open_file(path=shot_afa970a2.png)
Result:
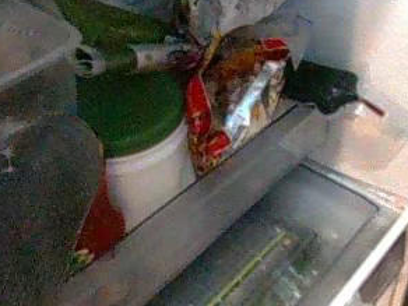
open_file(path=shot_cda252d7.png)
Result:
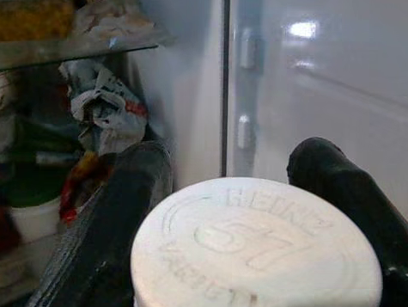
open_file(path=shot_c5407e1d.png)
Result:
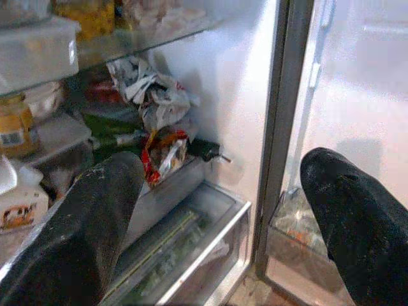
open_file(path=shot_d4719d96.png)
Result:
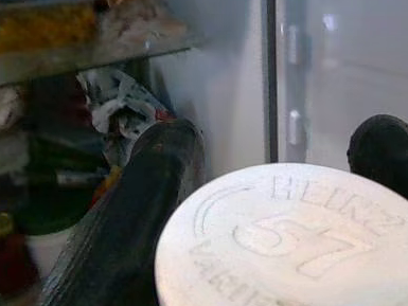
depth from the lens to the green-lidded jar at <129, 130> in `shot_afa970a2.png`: 43.7 cm.
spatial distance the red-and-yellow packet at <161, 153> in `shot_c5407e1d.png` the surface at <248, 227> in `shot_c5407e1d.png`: 32.8 cm.
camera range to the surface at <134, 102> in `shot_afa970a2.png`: 44.5 cm.
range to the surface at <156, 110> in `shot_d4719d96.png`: 59.5 cm.
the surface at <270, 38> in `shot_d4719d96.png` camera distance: 42.1 cm.
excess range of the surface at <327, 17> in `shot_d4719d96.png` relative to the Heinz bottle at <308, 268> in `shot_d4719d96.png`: 28.1 cm.
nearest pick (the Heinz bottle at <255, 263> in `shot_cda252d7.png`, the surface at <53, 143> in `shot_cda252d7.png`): The Heinz bottle at <255, 263> in `shot_cda252d7.png`.
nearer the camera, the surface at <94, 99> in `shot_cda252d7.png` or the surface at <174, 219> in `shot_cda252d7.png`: The surface at <174, 219> in `shot_cda252d7.png`.
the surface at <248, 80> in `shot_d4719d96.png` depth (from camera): 47.5 cm.
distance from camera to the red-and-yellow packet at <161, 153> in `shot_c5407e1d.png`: 52.0 cm.
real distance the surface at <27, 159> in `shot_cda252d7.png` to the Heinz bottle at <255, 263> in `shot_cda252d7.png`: 52.2 cm.
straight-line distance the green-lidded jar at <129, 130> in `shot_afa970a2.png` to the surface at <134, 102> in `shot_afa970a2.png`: 2.4 cm.
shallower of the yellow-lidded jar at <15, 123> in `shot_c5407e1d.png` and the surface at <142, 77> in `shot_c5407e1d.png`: The yellow-lidded jar at <15, 123> in `shot_c5407e1d.png`.
